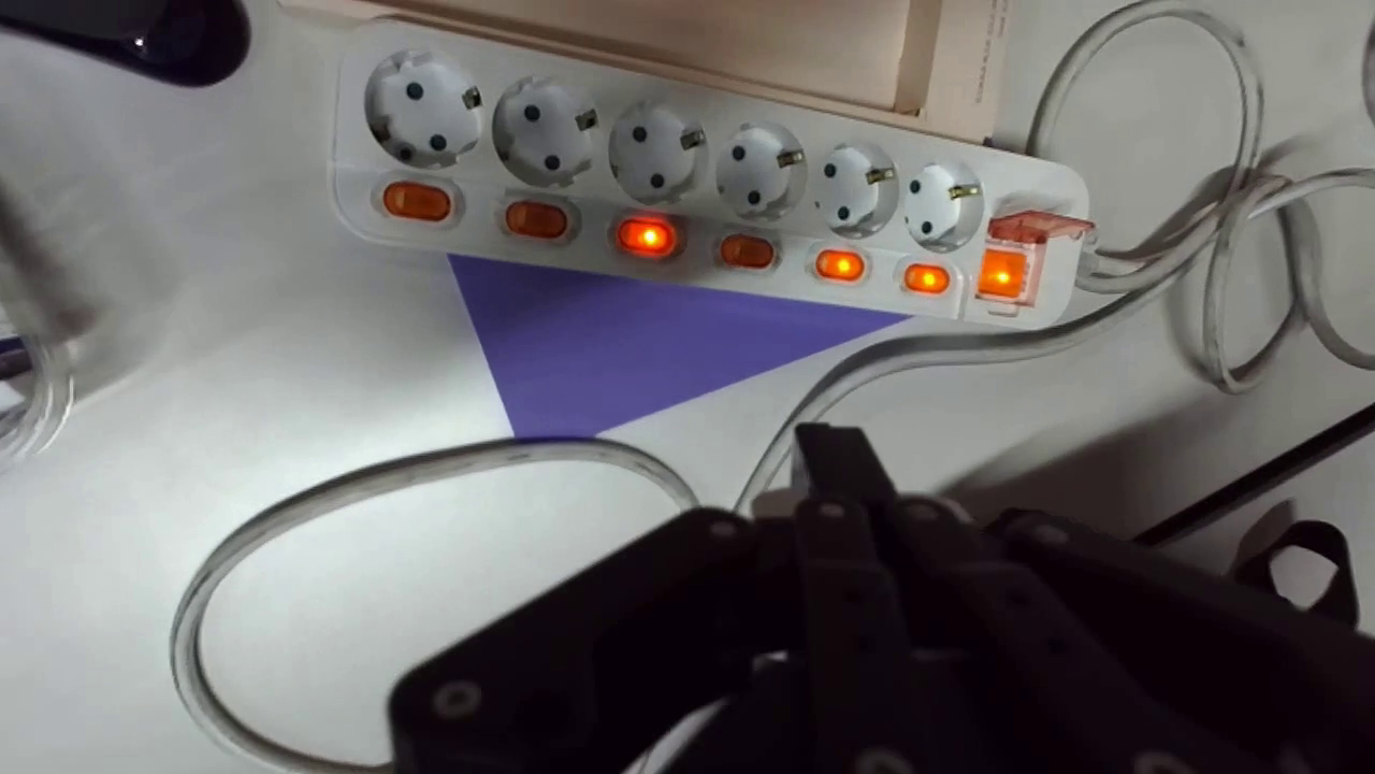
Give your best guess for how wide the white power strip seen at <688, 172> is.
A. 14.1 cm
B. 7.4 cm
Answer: B
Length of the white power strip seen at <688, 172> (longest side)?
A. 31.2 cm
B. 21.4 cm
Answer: A
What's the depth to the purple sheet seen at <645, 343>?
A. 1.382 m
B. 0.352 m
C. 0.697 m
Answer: B
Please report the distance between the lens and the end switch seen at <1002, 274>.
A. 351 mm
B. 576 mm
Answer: A
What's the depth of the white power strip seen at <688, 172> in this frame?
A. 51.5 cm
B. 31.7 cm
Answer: B
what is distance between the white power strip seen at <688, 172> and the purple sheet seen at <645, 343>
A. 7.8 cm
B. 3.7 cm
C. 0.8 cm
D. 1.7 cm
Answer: A
